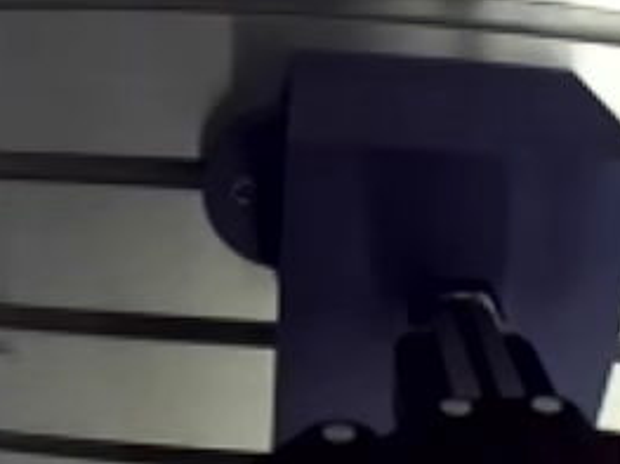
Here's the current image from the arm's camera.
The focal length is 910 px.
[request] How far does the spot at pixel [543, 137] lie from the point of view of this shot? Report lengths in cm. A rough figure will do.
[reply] 18
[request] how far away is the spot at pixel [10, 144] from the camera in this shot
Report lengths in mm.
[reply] 242
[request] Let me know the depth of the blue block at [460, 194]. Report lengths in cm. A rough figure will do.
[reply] 17
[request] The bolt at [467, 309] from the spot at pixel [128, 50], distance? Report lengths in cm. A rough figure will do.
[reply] 12
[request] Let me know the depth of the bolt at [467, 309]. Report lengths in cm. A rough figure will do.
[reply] 17
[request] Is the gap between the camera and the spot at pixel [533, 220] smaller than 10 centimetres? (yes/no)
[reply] No.
